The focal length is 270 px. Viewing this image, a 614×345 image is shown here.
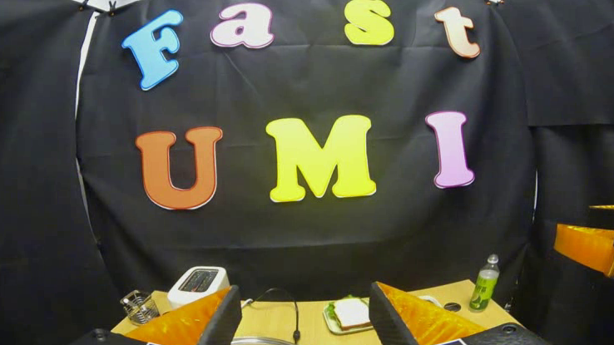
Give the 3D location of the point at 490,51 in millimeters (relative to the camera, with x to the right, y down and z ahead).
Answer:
(728, -548, 766)

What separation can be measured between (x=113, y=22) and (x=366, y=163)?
3.930 feet

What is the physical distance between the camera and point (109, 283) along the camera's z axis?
0.693 metres

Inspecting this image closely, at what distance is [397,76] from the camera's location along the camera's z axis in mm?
797

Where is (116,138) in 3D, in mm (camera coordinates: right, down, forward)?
(-644, -132, 723)

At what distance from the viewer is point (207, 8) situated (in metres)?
0.738

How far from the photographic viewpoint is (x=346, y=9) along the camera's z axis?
77.8cm

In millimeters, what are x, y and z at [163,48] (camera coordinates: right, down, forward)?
(-498, -489, 731)

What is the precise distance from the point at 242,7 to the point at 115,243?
104.5cm

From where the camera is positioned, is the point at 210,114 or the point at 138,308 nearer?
the point at 138,308

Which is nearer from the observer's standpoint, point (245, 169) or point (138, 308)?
point (138, 308)

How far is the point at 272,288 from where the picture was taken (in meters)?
0.776

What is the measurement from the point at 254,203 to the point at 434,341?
0.728 meters

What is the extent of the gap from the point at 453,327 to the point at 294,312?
0.694 meters

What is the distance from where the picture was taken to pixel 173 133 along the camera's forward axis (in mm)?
745

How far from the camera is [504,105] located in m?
0.764

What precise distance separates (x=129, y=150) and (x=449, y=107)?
1090 millimetres

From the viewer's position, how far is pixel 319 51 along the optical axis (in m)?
0.776

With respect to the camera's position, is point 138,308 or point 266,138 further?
point 266,138

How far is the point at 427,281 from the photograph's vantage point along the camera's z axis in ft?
2.662

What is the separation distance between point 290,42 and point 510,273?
125.5 cm
